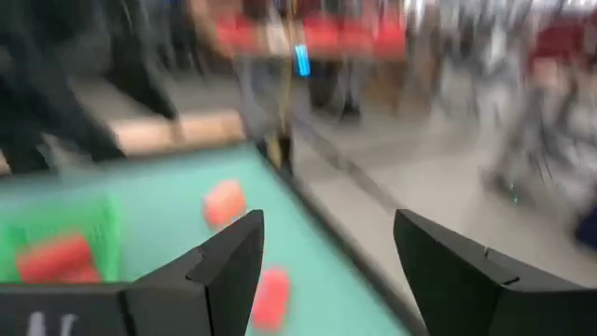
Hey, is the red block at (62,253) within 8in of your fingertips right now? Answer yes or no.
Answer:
no
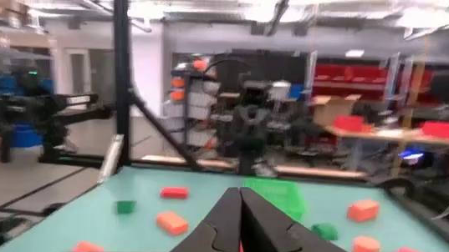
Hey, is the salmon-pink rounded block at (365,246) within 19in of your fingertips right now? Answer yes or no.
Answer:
yes
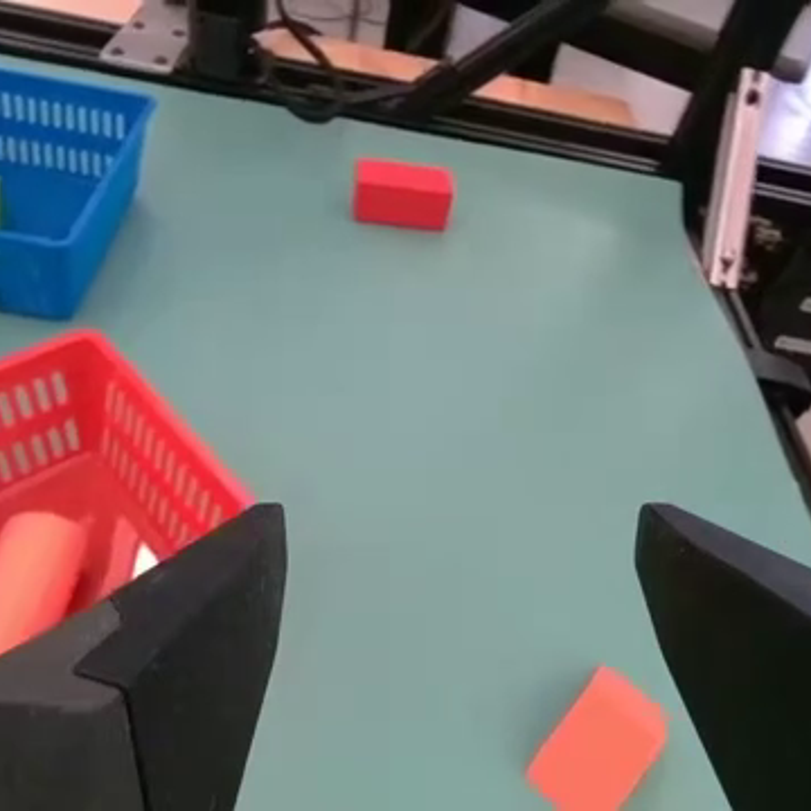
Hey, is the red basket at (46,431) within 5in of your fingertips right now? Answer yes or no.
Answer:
no
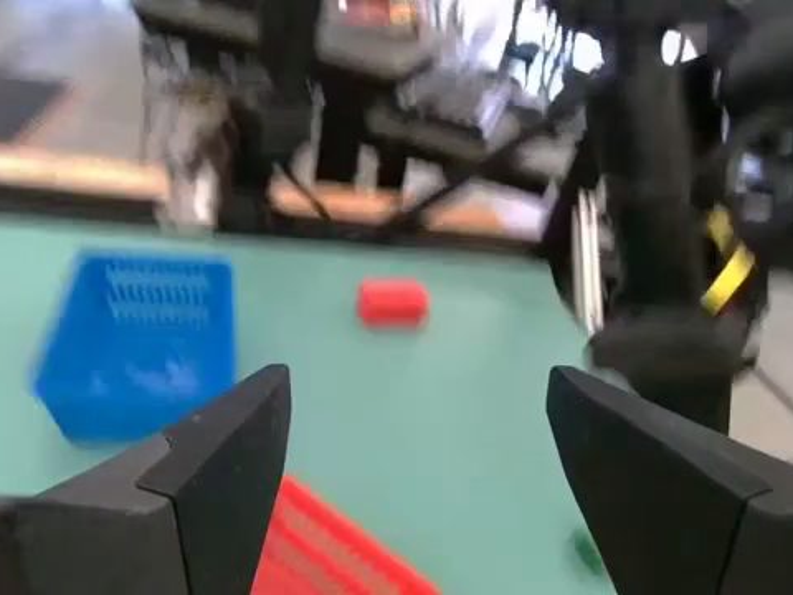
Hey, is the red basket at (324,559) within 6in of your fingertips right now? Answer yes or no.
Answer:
no
